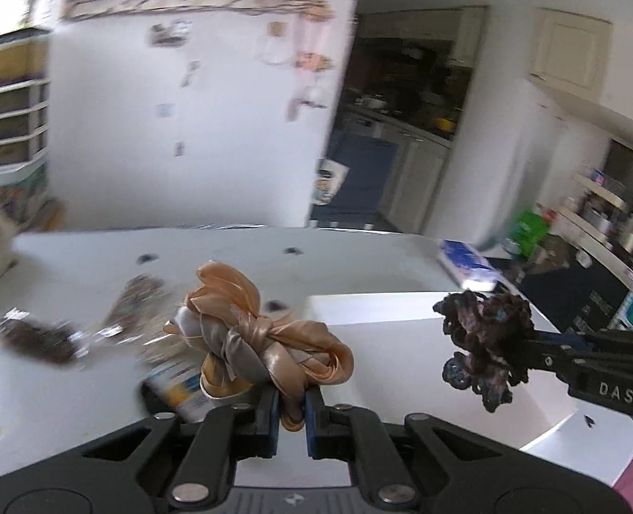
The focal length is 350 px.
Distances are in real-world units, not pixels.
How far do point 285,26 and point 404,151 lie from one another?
169.1 cm

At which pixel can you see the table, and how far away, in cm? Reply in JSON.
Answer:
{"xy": [14, 390], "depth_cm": 24.9}

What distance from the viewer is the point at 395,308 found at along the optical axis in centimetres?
50.8

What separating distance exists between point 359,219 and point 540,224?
120.3cm

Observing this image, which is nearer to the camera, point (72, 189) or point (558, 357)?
point (558, 357)

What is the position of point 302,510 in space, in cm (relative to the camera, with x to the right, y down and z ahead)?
(-0.2, 4.4, 4.9)

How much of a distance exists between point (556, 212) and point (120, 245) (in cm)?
233.2

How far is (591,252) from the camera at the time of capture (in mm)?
1350

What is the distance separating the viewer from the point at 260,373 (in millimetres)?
138

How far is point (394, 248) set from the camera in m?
0.76

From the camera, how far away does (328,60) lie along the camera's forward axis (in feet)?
4.17

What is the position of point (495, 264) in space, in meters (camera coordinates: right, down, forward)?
(1.109, 0.015, 1.967)

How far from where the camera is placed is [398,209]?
2739mm

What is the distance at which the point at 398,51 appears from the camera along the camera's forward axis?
273.7cm

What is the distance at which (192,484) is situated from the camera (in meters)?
0.06

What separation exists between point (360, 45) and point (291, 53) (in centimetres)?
253.4

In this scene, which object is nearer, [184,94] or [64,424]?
[64,424]

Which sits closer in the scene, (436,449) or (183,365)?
(436,449)
